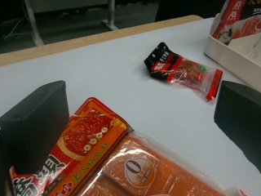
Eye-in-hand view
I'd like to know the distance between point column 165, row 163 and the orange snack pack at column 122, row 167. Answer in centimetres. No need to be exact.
5 centimetres
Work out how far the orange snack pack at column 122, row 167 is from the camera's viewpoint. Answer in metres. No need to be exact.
0.20 metres
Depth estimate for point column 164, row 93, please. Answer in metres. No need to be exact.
0.33 metres
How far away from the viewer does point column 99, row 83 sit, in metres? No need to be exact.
0.33 metres
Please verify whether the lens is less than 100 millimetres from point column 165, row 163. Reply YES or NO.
NO
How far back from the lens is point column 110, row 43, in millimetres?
429 millimetres
